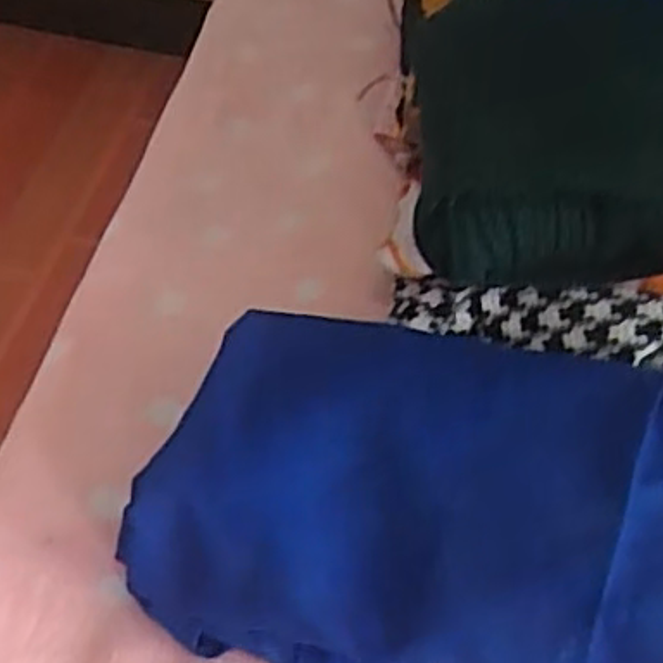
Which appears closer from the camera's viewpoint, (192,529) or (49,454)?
(192,529)

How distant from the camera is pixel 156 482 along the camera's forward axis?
21.42 inches

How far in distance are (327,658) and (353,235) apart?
33.9 centimetres

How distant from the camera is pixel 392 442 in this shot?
502 mm

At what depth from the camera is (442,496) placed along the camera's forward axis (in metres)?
0.49

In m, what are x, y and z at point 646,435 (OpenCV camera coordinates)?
(0.165, 0.055, 0.504)

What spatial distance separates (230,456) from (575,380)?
0.20 metres

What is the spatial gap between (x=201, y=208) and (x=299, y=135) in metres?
0.10

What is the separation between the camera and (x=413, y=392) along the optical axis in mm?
513

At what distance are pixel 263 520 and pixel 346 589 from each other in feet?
0.19

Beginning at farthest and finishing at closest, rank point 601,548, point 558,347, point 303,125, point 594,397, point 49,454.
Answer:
point 303,125
point 49,454
point 558,347
point 594,397
point 601,548

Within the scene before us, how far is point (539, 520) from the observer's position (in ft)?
1.56

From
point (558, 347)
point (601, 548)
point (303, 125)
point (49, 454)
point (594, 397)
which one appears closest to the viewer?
point (601, 548)

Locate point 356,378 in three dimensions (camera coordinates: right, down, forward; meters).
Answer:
(0.014, 0.026, 0.538)

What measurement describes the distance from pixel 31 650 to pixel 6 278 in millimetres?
890

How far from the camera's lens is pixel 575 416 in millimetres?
509

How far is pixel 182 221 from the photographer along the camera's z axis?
0.76 metres

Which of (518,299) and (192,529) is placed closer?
(192,529)

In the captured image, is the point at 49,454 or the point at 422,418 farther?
the point at 49,454

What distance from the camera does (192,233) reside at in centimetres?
75.5

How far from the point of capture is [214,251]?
2.466ft

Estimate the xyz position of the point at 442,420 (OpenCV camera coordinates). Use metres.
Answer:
(0.057, 0.046, 0.502)

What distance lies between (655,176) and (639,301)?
0.09 meters
